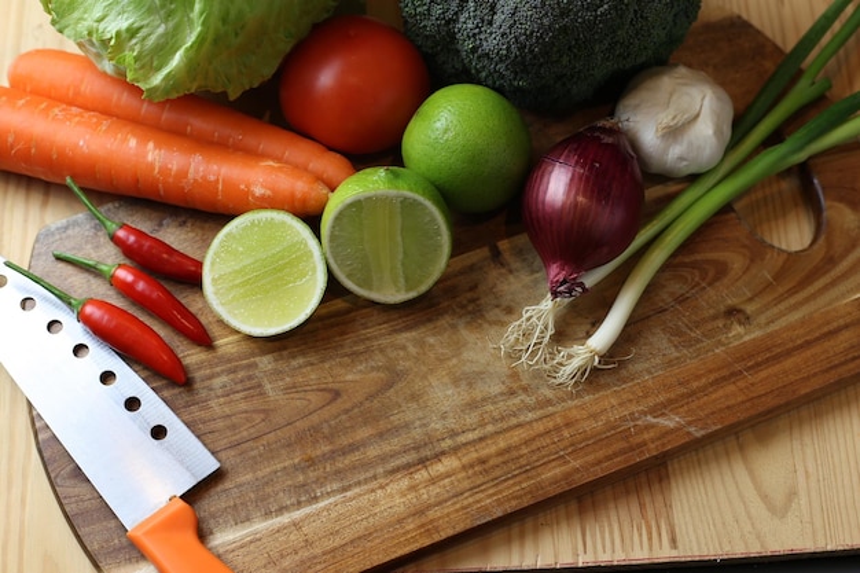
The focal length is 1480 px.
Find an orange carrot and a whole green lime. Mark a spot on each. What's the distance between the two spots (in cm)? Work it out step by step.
Orange carrot: pixel (171, 113), depth ≈ 66.2 cm
Whole green lime: pixel (469, 147), depth ≈ 61.5 cm
Difference across the image ≈ 13.3 cm
Depth difference = 66.2 - 61.5 = 4.7 cm
Total distance = √(difference across the image² + depth difference²) = √(13.3² + 4.7²) = 14.1 cm
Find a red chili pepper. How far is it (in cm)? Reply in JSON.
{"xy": [147, 296], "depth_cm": 61.7}
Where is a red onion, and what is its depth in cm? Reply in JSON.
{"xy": [583, 204], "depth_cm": 60.3}
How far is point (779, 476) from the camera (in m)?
0.604
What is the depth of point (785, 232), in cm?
66.2
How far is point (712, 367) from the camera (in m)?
0.614
